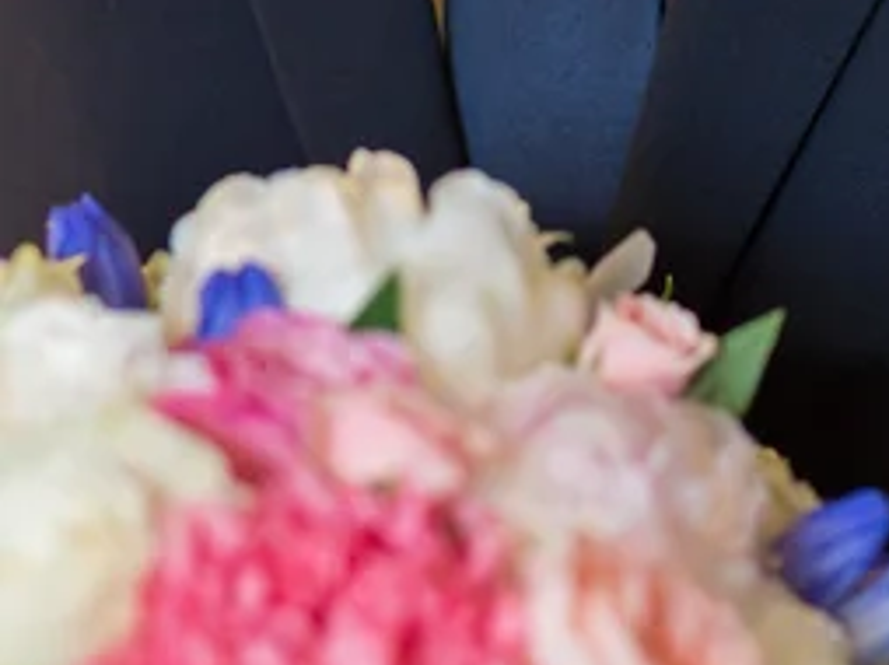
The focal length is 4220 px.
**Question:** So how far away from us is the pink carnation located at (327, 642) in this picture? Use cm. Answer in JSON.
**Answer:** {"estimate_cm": 65.4}

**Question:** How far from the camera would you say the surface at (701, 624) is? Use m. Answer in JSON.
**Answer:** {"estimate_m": 0.671}

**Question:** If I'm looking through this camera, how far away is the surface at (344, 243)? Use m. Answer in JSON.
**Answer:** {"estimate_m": 0.735}

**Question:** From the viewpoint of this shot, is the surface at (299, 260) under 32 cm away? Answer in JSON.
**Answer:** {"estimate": false}

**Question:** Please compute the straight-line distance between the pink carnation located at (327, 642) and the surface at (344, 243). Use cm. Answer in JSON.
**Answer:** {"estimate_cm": 9.9}

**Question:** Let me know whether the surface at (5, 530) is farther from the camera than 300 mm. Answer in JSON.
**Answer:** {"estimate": true}

